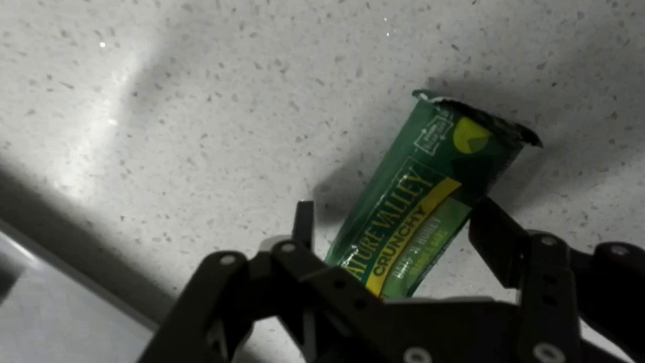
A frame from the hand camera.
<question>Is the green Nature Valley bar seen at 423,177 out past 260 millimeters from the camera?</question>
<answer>No.</answer>
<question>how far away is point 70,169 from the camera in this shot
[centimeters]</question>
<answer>16.1 centimeters.</answer>
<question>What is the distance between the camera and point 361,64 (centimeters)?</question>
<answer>14.5 centimeters.</answer>
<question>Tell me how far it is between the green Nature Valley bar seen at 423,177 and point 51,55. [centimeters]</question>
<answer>15.1 centimeters.</answer>
